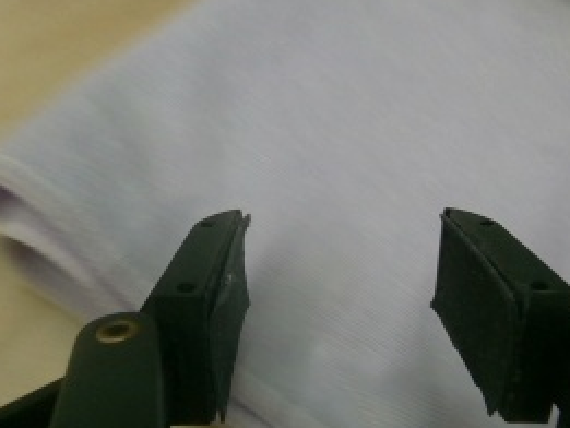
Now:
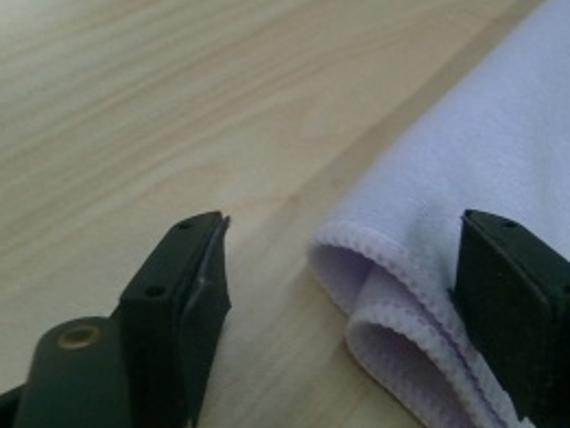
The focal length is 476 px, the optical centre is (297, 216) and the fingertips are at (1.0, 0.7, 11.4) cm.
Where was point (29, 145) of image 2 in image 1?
out of view
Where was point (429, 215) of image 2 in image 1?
[98, 162]
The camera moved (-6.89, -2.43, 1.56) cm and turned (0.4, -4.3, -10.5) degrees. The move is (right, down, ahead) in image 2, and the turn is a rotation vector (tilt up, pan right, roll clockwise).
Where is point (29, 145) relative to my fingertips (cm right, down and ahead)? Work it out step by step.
Match in image 1: out of view, so can't triangulate
Depth by eye ≈ 12.1 cm
Right of the camera = (x - centre x) · depth / focal length = (29 - 297) · 12.1 / 476 = -6.8 cm
Down from the camera = (y - centre y) · depth / focal length = (145 - 216) · 12.1 / 476 = -1.8 cm
From the fingertips = (right, down, depth) - fingertips = (-6.8, -1.8, 12.1) - (1.0, 0.7, 11.4) = (-7.8, -2.5, 0.7) cm
If I closed now, would that point be between the fingertips? no
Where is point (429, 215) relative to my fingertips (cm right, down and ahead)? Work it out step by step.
Match in image 1: (98, 162)
Lens distortion: small
Without the rotation = (98, 162) rotated by (-0.4, 4.3, 10.5) degrees = (151, 136)
Shift in x = 151 - 429 = -278 px
Pixels from centre = 151 - 297 = -146 px
Depth = (focal length · move right - pixels from centre · move ahead) / shift = (476 · (-6.89) - (-146) · 1.56) / (-278) = (-3279.64 - (-227.76)) / (-278) = -3051.88 / (-278) = 11.0 cm
Right of the camera = (x - centre x) · depth / focal length = (429 - 297) · 11.0 / 476 = 3.1 cm
Down from the camera = (y - centre y) · depth / focal length = (215 - 216) · 11.0 / 476 = 0.0 cm
From the fingertips = (right, down, depth) - fingertips = (3.1, 0.0, 11.0) - (1.0, 0.7, 11.4) = (2.1, -0.7, -0.4) cm
If I closed now, would that point be between the fingertips? maybe
